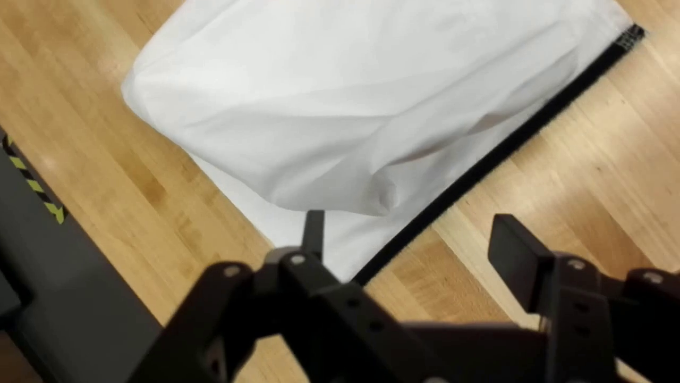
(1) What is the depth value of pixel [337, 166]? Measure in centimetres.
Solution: 22.6 centimetres
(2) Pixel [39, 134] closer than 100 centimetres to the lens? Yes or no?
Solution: yes
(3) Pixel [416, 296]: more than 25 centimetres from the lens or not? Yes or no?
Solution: yes
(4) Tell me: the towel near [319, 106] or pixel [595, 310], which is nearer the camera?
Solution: pixel [595, 310]
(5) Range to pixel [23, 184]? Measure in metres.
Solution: 1.894 metres
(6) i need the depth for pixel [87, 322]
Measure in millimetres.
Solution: 1985 millimetres
